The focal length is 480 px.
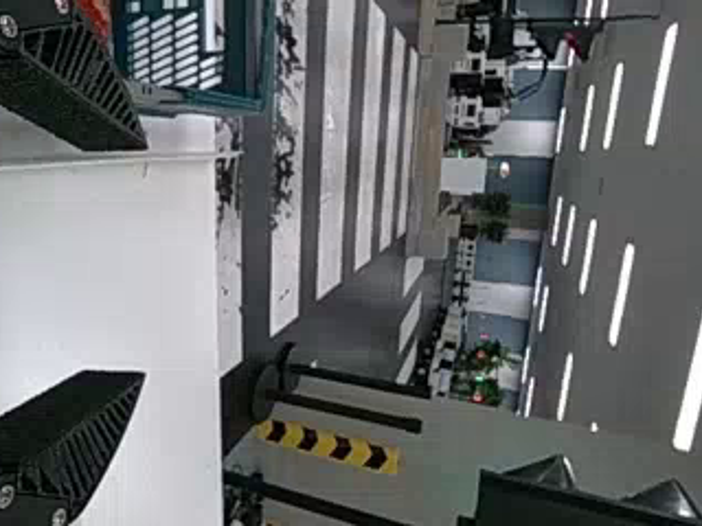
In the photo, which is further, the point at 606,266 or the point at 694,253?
the point at 606,266

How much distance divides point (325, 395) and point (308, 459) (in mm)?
619

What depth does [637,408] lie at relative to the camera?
498.5 cm

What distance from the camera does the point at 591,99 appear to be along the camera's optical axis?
31.320 feet

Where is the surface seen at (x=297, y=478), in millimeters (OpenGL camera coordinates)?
(-303, -1198, -2614)

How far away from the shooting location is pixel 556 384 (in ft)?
30.22

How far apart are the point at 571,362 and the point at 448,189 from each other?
11.786ft

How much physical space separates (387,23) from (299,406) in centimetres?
346.6

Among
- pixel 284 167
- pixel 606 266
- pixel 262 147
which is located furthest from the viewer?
pixel 606 266

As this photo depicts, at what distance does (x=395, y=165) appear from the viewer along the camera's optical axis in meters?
5.36

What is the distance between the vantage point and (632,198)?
19.841 feet

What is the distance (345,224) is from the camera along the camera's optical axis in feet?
12.51

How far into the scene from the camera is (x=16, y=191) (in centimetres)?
36.0

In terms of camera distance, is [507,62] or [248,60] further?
[507,62]

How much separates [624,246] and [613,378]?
1.63 meters

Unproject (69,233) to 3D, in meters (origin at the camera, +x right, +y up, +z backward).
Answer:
(-0.259, 0.027, -0.414)

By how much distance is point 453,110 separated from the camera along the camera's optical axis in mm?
8657

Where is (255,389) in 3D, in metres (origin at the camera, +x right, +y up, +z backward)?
(-0.522, -0.683, -2.541)

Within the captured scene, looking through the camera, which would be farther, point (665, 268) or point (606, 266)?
point (606, 266)

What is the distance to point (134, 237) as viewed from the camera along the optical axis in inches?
19.56

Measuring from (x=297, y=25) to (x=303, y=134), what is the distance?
0.59 m

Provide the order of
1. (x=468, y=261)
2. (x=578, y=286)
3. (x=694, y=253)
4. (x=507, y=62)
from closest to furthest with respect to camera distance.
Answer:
(x=694, y=253)
(x=578, y=286)
(x=507, y=62)
(x=468, y=261)

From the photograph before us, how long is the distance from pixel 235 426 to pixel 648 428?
13.307 ft
